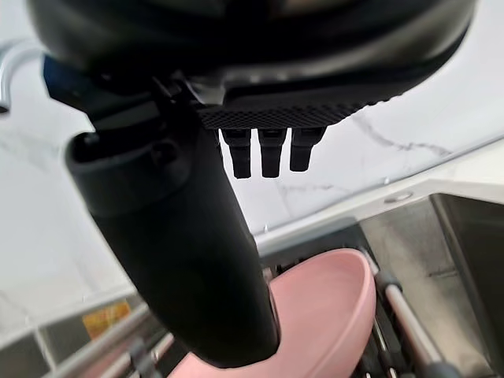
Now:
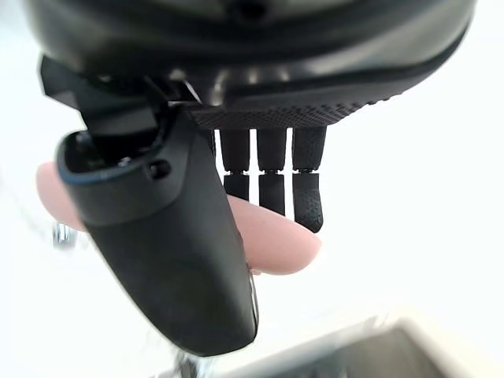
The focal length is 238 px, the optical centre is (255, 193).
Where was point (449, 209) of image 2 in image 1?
[491, 83]
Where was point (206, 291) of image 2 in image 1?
on the gripper
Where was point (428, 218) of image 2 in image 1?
[466, 95]
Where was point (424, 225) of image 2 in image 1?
[460, 103]
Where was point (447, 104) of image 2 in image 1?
out of view
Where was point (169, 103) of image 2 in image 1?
on the gripper
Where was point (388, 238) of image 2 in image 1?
[414, 122]
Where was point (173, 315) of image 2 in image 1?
on the gripper
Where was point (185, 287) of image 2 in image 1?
on the gripper
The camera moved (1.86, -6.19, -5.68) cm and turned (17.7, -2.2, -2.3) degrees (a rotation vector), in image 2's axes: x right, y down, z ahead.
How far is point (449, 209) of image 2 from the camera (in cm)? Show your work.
Match in image 1: (491, 83)
Lens distortion: too large to triangulate
Depth by eye ≈ 38.2 cm
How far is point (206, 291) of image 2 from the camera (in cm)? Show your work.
Match in image 1: it moves with the camera, so can't triangulate
Depth by eye ≈ 6.8 cm
